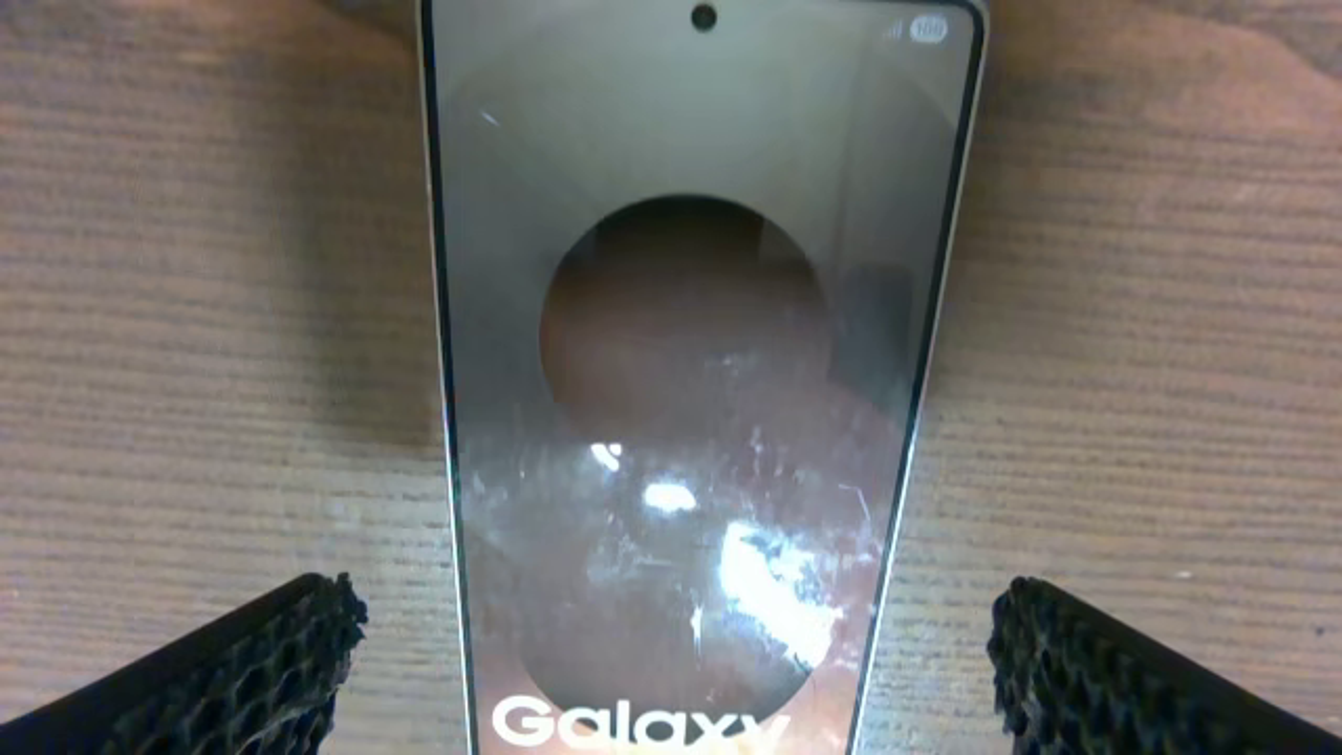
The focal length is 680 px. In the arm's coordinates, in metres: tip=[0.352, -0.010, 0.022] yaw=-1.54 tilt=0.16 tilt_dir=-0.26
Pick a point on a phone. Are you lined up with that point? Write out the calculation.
Phone: at (697, 154)
Spot straight below the gripper: (664, 529)
Gap right in the image ~ 0.004 m
Gap up in the image ~ 0.062 m
Image right, in the arm's axes = (cos(yaw), sin(yaw)) = (cos(-1.54), sin(-1.54)) = (0.031, -1.000)
Image up, in the arm's axes = (-sin(yaw), cos(yaw)) = (1.000, 0.031)
Move = gap right * image right + gap up * image up = 0.004 * (0.031, -1.000) + 0.062 * (1.000, 0.031) = (0.062, -0.002) m
New position = tip + move = (0.352, -0.010) + (0.062, -0.002) = (0.414, -0.012) m
Distance to move = sqrt(0.062**2 + (-0.002)**2) = 0.062 m
Lined up (within 0.02 m)? 0.062 >= 0.02, so no
